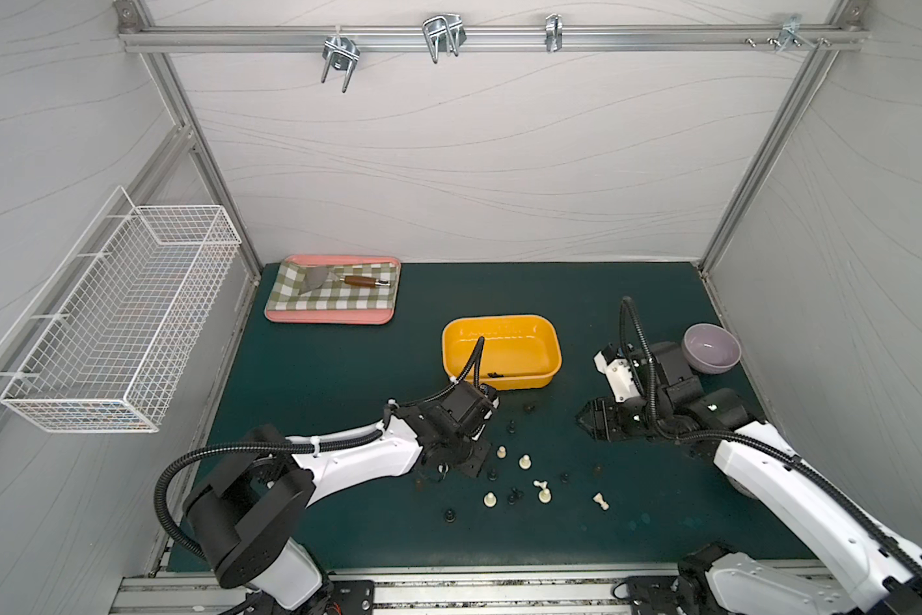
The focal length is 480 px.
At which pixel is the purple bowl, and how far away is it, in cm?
(707, 348), 104.9 cm
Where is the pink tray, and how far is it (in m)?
(306, 316), 1.129 m
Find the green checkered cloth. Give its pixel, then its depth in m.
(333, 293), 1.173 m
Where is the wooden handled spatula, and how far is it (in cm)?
(315, 276), 120.7 cm
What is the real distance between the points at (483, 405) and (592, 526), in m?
0.338
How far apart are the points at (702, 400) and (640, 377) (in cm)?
8.7
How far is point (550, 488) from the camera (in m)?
0.854
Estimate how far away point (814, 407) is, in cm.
78.1
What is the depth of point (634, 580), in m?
0.776
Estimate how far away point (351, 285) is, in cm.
117.7
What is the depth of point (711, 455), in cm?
55.2
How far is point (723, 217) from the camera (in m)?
1.157
